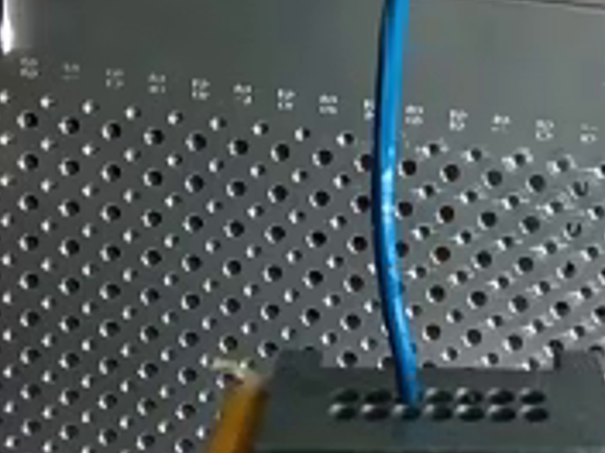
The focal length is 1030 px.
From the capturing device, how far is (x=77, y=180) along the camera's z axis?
51.1cm

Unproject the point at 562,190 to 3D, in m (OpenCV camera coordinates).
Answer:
(0.119, -0.017, 0.466)

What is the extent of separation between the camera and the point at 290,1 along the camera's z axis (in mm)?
468

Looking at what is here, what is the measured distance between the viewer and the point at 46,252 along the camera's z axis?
0.524 metres

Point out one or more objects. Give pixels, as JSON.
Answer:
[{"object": "cable", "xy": [390, 135]}]

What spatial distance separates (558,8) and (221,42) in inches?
5.96

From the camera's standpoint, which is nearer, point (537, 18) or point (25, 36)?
point (537, 18)

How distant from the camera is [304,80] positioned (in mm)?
476

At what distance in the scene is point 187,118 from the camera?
1.614 ft

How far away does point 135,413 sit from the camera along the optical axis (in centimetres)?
53.9

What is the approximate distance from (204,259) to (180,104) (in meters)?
0.075

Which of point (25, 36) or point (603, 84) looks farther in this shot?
point (25, 36)

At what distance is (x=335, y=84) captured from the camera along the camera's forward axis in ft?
1.555

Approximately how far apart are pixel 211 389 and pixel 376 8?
206 millimetres

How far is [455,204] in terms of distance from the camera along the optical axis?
1.567 ft

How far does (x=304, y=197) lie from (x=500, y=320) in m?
0.111

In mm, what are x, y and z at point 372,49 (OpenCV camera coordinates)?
(32, -79, 466)
